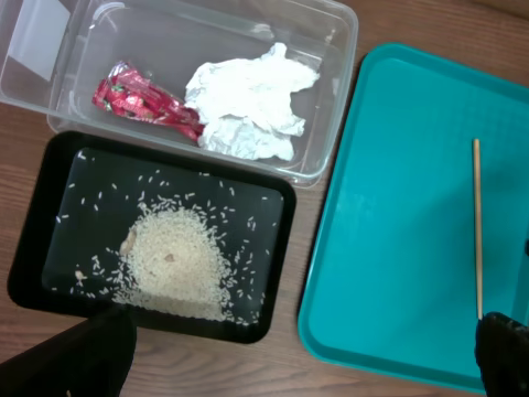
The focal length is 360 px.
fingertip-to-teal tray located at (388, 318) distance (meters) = 0.40
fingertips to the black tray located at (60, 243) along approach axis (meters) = 0.27
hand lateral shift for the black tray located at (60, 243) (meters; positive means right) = -0.28
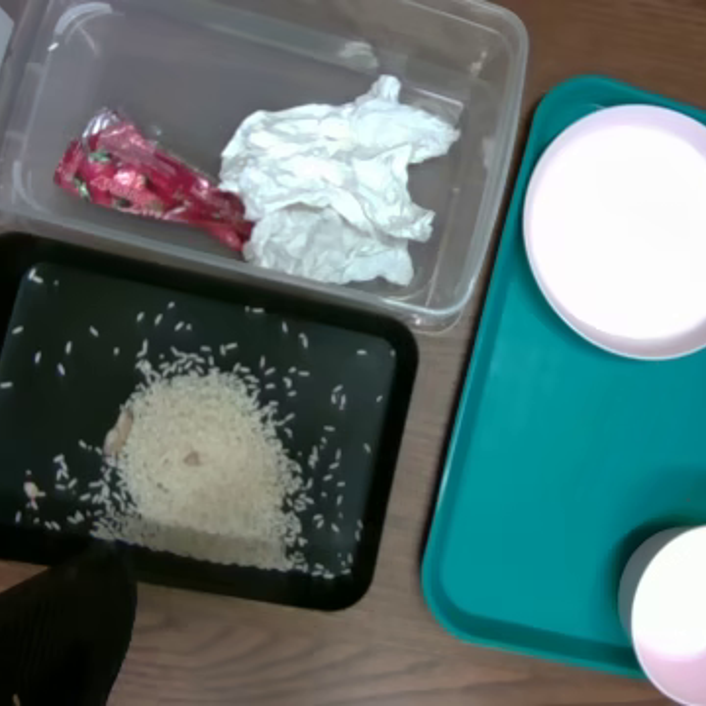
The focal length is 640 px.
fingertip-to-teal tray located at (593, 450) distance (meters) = 0.39
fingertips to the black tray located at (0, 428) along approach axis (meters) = 0.27
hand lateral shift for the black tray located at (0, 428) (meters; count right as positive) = -0.28
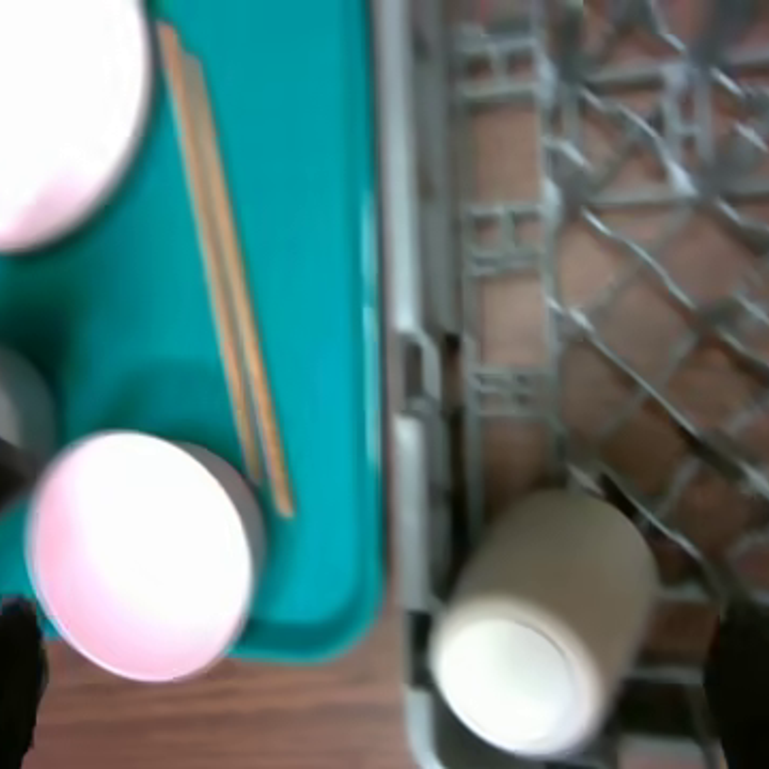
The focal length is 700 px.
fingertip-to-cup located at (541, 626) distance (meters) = 0.13
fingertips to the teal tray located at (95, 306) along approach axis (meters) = 0.29
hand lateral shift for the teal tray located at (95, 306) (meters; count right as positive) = -0.15
